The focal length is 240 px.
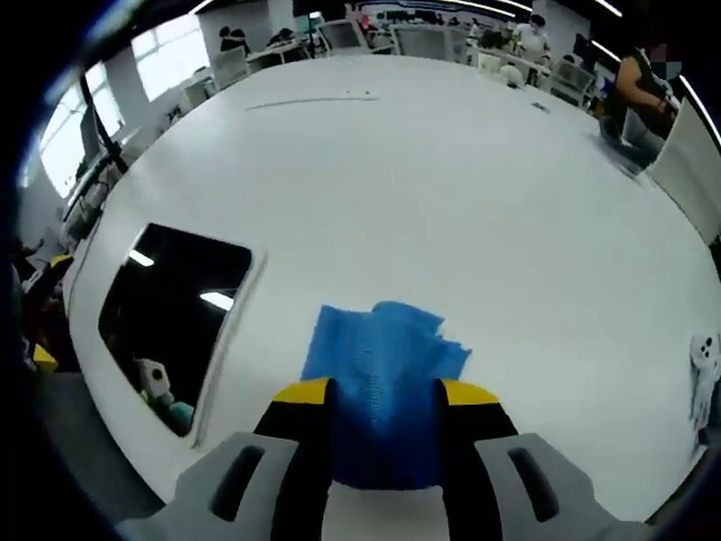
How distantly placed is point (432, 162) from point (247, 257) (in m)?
0.193

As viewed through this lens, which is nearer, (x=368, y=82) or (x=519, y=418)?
(x=519, y=418)

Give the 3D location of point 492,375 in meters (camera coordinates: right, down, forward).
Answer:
(0.071, 0.060, 0.122)

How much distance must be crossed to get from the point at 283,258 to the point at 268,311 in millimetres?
42

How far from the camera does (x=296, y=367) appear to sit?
12.8 cm

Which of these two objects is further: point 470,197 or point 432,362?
point 470,197

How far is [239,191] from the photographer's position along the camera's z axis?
0.686ft

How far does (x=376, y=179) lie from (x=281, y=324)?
0.147 m

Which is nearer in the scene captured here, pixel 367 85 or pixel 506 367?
pixel 506 367

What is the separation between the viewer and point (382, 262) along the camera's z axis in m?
0.161

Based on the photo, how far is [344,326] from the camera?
0.424ft

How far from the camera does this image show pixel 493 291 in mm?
148

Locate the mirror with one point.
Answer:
[169,299]

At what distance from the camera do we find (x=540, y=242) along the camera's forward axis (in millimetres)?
168

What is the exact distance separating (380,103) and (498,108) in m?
0.228

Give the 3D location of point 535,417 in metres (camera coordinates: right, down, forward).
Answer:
(0.102, 0.090, 0.105)

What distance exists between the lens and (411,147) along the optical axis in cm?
23.1

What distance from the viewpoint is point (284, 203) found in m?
0.194

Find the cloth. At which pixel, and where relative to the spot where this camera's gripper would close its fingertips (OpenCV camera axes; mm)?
[383, 361], offset (-7, -15, -19)
